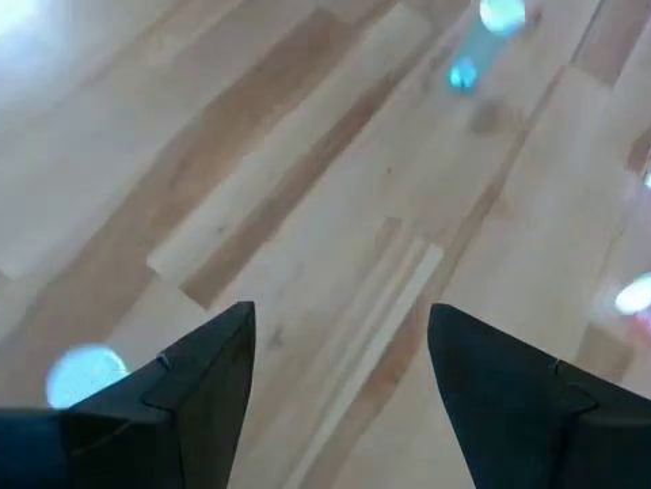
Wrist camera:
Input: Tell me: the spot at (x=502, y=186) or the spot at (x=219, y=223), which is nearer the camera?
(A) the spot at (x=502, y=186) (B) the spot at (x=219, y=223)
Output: B
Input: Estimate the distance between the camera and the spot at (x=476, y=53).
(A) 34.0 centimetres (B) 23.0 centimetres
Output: A
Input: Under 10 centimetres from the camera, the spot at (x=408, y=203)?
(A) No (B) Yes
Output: A
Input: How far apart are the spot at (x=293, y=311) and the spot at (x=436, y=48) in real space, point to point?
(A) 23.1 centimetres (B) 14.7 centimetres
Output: A
